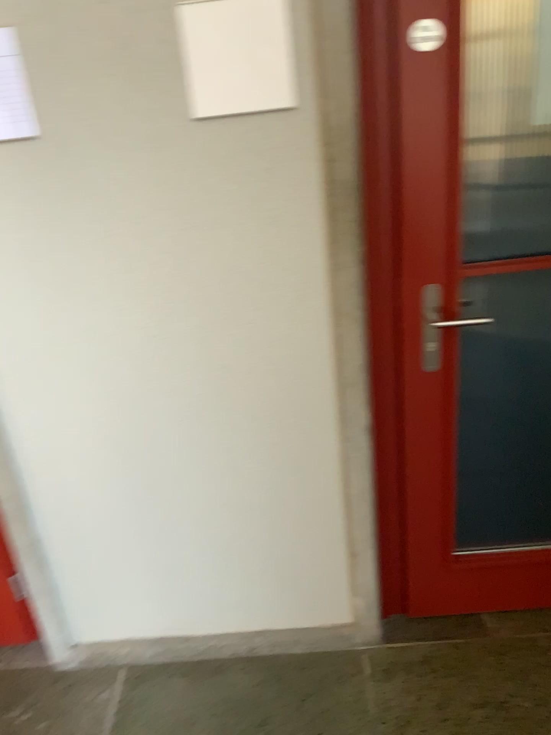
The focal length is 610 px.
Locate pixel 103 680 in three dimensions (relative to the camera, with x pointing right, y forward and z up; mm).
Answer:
(-506, 1802, -951)

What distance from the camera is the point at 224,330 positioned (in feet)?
4.74

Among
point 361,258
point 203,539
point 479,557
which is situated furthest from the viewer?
point 479,557

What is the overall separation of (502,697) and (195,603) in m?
0.88

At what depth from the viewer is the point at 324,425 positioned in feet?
5.08

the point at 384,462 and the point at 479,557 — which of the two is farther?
the point at 479,557

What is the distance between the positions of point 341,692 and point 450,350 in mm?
990

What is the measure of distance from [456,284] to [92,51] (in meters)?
0.94

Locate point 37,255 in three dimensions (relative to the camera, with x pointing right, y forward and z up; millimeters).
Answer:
(-530, 1361, 233)

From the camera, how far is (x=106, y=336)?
4.73 feet

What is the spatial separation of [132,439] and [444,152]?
3.32 feet

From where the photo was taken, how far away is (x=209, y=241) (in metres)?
1.36

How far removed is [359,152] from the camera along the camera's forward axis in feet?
4.49

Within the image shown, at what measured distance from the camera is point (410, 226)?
1.41 m

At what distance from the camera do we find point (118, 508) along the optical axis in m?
1.64

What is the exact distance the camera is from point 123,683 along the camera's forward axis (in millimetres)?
1784

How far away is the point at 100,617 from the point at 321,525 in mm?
724

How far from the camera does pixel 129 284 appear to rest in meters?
1.39

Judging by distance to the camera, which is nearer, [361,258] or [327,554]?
[361,258]

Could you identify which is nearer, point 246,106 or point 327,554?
point 246,106

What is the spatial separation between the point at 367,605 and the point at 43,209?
138 cm

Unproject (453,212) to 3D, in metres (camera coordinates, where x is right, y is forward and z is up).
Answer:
(0.41, 1.38, 0.33)

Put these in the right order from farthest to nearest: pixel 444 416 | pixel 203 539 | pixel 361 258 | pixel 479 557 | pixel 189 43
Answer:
1. pixel 479 557
2. pixel 203 539
3. pixel 444 416
4. pixel 361 258
5. pixel 189 43
